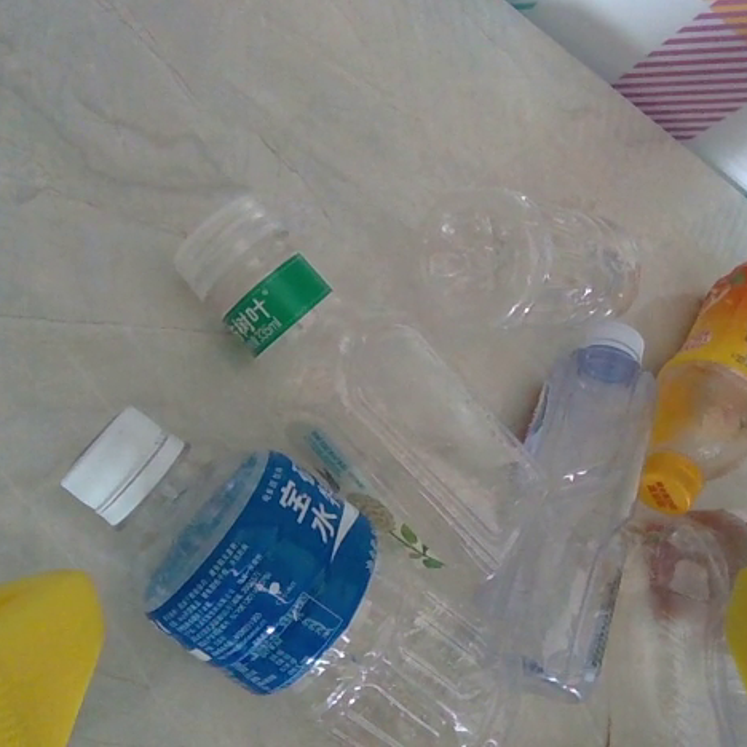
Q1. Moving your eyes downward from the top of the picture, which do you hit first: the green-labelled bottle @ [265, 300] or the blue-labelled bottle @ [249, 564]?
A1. the green-labelled bottle

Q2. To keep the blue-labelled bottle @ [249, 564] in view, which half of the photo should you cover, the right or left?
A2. right

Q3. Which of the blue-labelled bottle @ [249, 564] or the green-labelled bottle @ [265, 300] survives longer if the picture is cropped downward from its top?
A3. the blue-labelled bottle

